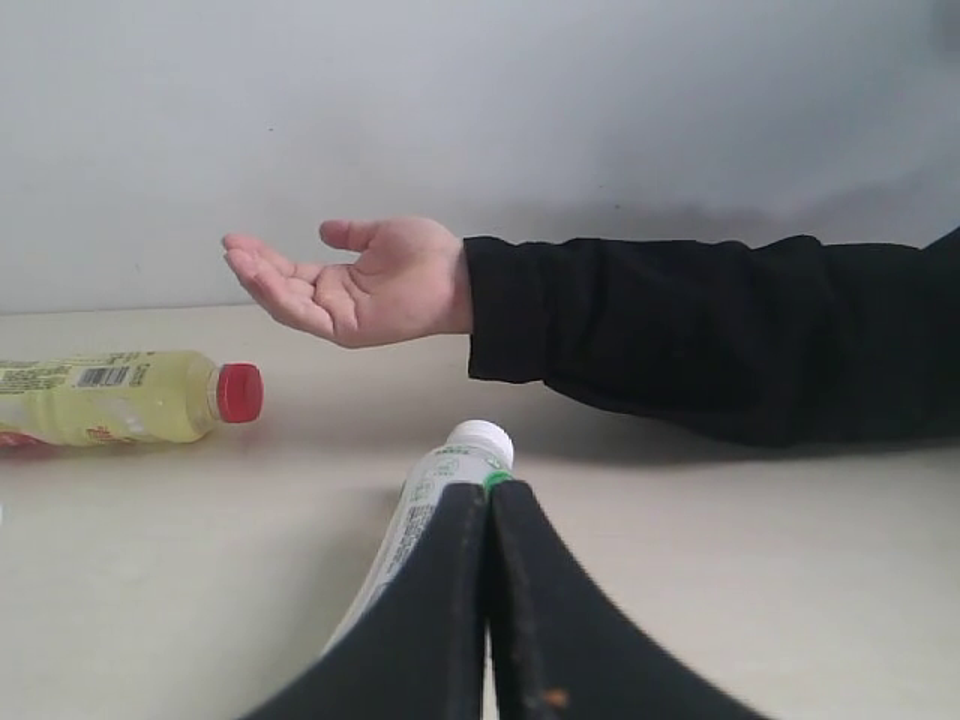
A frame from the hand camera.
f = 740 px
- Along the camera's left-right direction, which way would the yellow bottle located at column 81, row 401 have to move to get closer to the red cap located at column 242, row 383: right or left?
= right
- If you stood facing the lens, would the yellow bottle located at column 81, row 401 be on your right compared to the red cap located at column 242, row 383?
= yes
